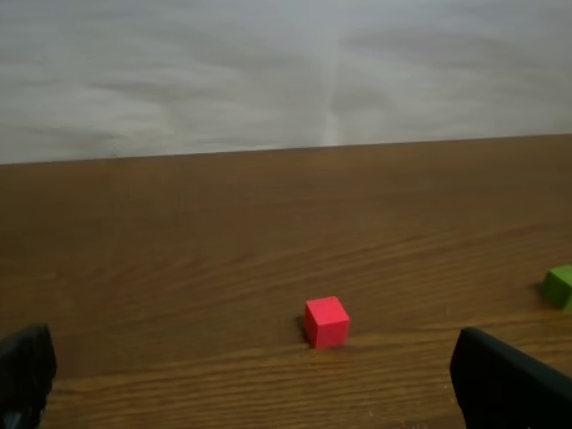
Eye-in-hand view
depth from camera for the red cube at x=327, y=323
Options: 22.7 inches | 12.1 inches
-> 12.1 inches
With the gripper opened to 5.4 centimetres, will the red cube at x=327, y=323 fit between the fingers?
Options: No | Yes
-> Yes
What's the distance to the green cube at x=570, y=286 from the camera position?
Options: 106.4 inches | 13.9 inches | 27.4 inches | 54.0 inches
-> 13.9 inches
